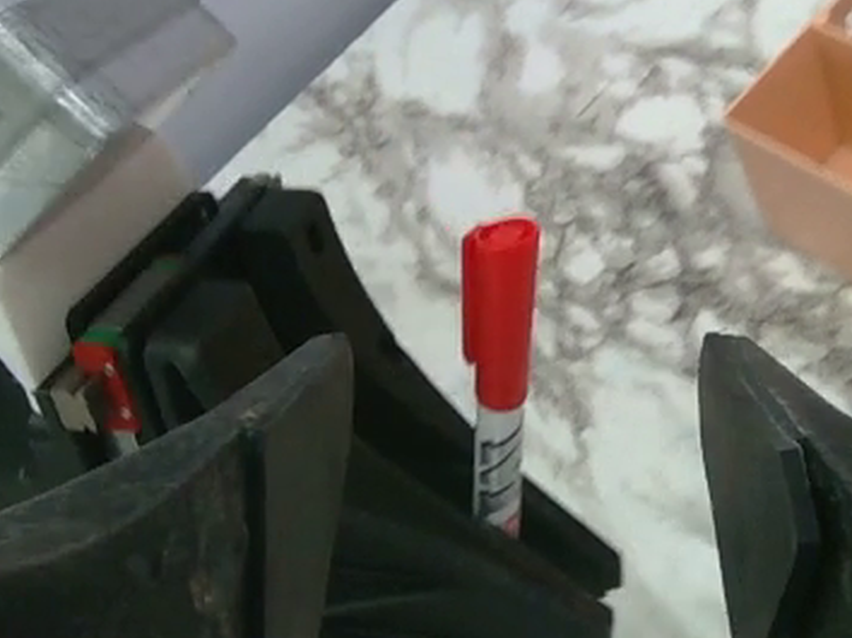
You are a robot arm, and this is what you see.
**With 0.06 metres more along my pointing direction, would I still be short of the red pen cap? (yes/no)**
no

